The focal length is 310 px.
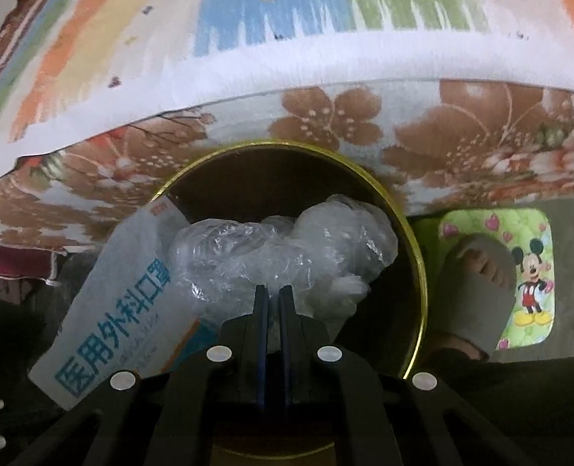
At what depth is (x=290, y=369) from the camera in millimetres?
74

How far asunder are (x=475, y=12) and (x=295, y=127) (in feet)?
0.591

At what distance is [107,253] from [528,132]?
34.2cm

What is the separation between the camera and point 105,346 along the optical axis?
0.386ft

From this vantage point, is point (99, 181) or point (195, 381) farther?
point (99, 181)

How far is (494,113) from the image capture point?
0.651 ft

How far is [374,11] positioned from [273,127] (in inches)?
4.77

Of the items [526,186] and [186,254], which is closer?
[186,254]

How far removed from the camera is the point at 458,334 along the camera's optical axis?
31.2 cm

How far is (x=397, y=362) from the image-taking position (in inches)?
7.02

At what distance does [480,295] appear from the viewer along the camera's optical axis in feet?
1.075

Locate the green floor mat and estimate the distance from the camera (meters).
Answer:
(519, 274), 0.370 meters

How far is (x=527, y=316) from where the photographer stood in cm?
35.2

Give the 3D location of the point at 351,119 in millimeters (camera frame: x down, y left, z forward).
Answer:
(-87, -50, 222)

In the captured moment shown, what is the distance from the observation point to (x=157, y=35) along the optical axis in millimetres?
214

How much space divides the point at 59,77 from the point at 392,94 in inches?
14.42

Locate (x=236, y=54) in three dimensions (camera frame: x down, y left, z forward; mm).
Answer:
(-127, 35, 191)

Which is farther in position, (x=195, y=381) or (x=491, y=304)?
(x=491, y=304)
